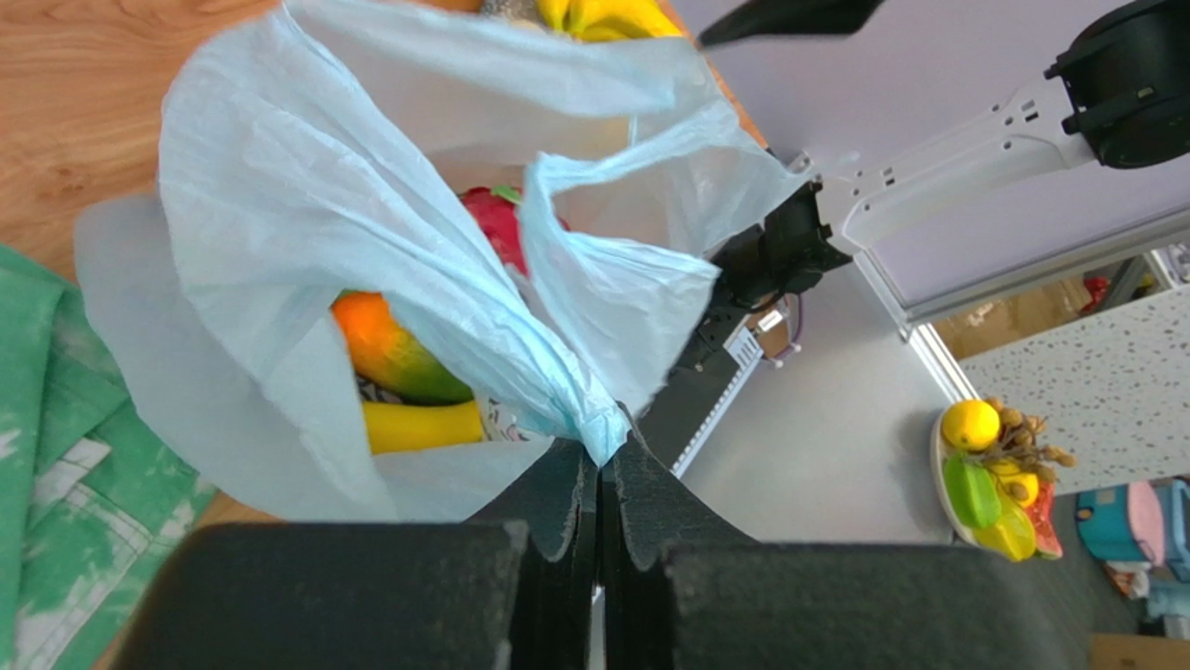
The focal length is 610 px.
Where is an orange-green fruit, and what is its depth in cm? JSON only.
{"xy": [972, 418], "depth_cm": 79.3}
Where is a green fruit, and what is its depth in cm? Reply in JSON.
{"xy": [968, 480], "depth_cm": 76.2}
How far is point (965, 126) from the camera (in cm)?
46.5
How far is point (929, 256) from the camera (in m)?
0.840
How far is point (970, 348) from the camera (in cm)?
227.2
